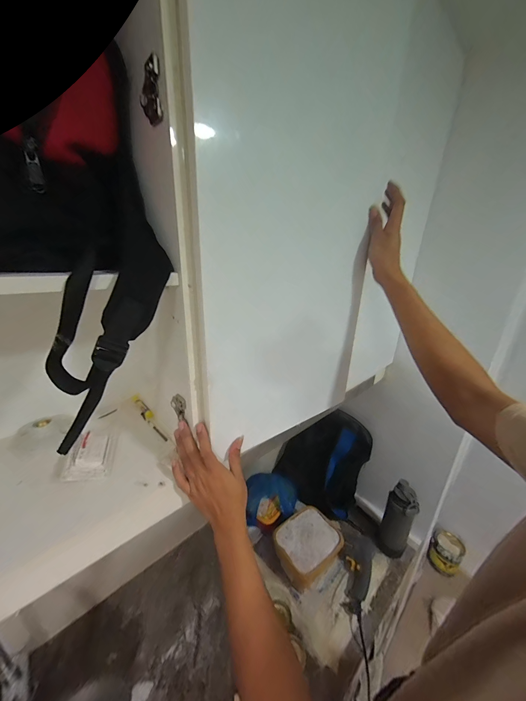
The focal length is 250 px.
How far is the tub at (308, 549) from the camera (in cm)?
85.0
